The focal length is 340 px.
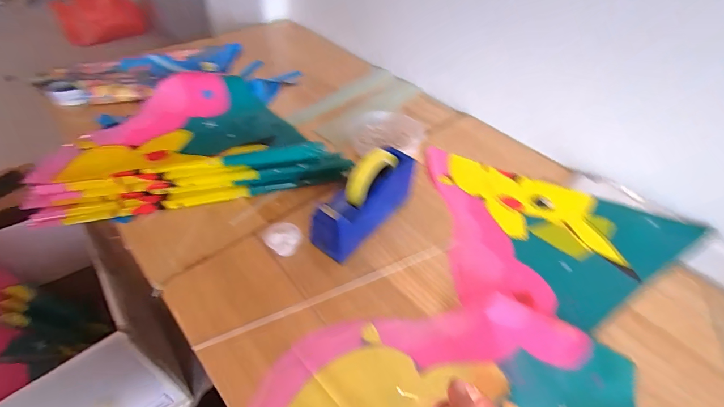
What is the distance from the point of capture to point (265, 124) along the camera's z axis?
0.79m

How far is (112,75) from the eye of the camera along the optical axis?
0.88 m

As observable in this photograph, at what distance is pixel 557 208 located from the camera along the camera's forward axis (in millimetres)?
659

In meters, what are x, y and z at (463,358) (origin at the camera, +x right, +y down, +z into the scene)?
(0.133, 0.203, 0.446)

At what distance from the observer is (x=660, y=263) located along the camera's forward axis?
582 millimetres

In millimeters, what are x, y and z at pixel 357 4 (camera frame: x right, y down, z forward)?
(-21, -853, 1460)

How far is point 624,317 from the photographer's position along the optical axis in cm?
51.9

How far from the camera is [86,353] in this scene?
0.52m

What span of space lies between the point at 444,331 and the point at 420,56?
1617mm

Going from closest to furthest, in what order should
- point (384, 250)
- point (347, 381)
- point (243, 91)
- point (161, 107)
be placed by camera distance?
point (347, 381), point (384, 250), point (161, 107), point (243, 91)

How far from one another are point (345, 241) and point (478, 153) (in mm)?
504

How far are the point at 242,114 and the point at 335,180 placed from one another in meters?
0.32

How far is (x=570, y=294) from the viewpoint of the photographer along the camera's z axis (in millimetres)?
531

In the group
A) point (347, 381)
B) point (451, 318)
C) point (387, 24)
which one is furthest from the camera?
point (387, 24)

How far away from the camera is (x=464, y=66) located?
5.317 feet

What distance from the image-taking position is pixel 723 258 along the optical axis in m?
0.58

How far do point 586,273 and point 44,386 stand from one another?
85.4 centimetres

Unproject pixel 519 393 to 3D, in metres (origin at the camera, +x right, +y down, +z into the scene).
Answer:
(0.195, 0.235, 0.422)

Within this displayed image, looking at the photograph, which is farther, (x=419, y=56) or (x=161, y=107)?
(x=419, y=56)

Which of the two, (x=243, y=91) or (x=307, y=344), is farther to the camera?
(x=243, y=91)

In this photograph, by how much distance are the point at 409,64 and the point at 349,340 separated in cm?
166.0

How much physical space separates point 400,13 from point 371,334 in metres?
1.49

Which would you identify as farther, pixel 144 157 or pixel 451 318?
pixel 144 157
